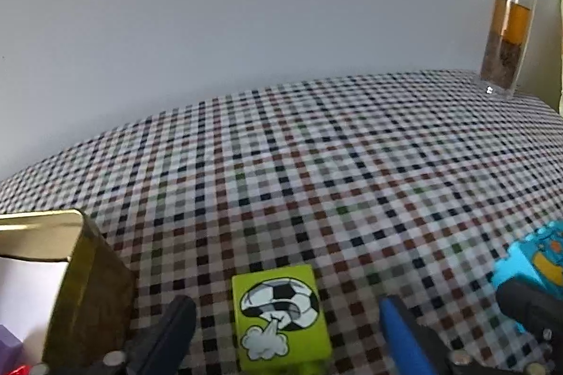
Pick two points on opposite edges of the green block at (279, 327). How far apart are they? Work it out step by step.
Real span ≈ 3.1 cm
Endpoints: (235, 335), (325, 320)
Span in the image = √((325 − 235)² + (335 − 320)²) = 91 px
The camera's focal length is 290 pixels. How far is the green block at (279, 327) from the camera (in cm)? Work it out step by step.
Distance = focal length × real span ÷ span in the image = 290 × 3.1 ÷ 91 = 9.9 cm
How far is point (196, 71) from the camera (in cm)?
25.2
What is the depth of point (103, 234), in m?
0.162
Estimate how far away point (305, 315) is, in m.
0.096
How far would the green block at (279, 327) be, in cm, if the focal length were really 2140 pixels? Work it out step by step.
Distance = focal length × real span ÷ span in the image = 2140 × 3.1 ÷ 91 = 72.9 cm
